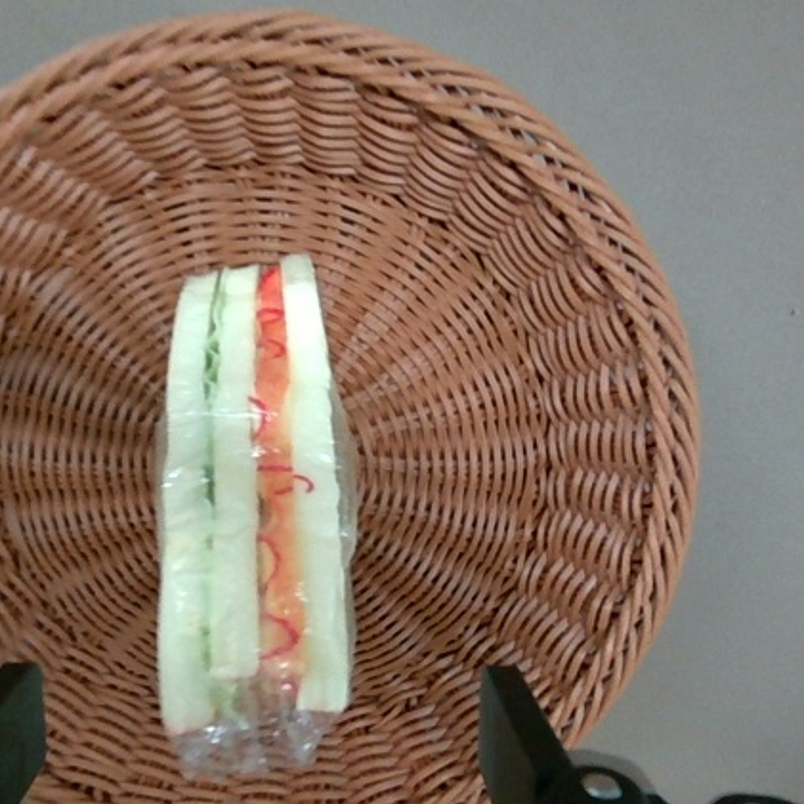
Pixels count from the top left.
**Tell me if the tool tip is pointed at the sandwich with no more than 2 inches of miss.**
Yes.

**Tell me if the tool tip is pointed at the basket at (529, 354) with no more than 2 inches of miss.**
No.

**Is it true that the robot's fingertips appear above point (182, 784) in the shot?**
Yes.

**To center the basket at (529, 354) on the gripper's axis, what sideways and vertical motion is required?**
3.6 inches right, 2.5 inches up.

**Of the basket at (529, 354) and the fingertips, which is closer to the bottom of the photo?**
The fingertips.

